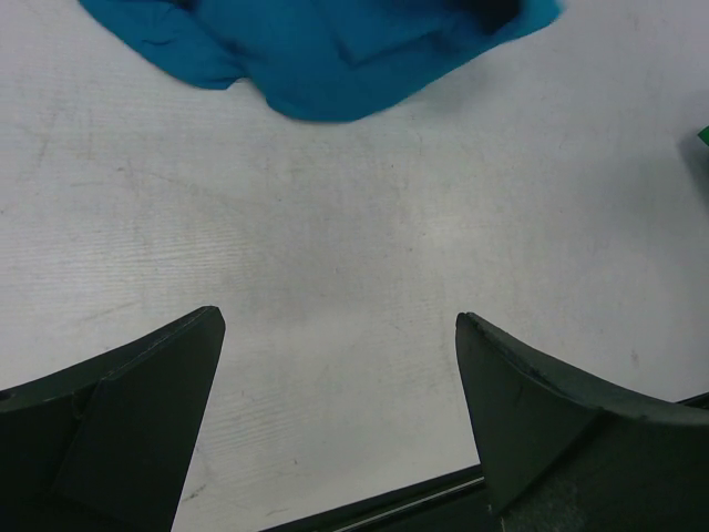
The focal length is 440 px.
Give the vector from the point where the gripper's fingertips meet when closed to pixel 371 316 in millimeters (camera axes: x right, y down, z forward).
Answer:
(21, 20, 210)

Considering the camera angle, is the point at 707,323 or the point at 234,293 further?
the point at 707,323

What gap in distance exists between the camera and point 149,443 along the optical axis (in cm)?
9.9

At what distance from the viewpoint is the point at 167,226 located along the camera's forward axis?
31.1 cm

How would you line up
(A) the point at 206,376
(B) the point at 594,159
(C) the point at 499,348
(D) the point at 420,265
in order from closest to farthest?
(C) the point at 499,348
(A) the point at 206,376
(D) the point at 420,265
(B) the point at 594,159

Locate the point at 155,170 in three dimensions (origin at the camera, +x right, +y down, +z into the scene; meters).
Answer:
(-0.142, -0.073, 0.312)

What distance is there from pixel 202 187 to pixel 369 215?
135 mm

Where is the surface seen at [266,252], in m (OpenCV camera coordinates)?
(-0.066, -0.014, 0.334)

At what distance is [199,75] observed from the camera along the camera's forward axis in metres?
0.324

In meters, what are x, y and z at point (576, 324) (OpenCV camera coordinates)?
(0.227, 0.054, 0.438)

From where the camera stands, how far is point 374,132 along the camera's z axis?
379 millimetres

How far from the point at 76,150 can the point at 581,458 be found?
33.9 cm

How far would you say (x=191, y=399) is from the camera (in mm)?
124

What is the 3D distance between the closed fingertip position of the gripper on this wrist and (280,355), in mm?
193

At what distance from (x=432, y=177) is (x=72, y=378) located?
0.351 meters

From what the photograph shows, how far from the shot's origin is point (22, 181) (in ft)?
0.926

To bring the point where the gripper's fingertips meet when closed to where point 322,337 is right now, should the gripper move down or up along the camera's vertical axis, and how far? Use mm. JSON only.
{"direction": "down", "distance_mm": 35}

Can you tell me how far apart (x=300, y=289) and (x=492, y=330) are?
233 millimetres

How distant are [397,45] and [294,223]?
16.0 centimetres

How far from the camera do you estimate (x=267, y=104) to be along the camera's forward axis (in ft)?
1.133

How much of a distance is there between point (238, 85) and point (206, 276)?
0.152 meters

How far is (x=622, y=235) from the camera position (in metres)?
0.474

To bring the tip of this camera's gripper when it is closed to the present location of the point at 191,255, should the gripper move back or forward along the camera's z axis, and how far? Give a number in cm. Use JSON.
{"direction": "forward", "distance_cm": 16.5}

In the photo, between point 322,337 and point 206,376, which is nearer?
point 206,376

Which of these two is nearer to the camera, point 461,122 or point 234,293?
point 234,293

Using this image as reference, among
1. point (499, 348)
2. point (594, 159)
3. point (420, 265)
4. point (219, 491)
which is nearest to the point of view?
point (499, 348)

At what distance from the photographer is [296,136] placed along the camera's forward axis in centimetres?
35.3
